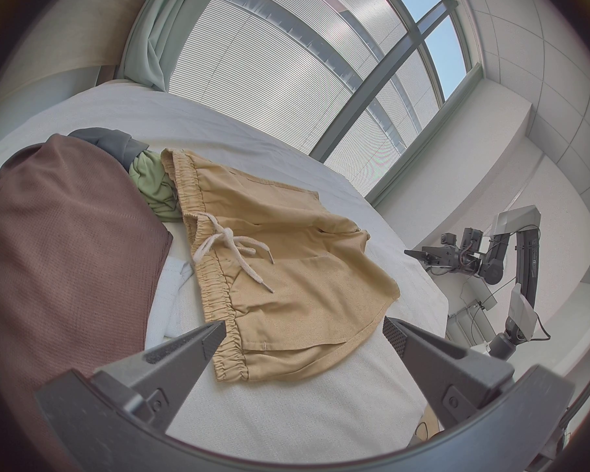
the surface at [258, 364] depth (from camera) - 14 cm
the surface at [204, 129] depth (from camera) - 48 cm
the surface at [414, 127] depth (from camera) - 147 cm
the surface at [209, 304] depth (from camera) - 15 cm
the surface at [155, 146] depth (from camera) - 27 cm
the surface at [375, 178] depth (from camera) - 188 cm
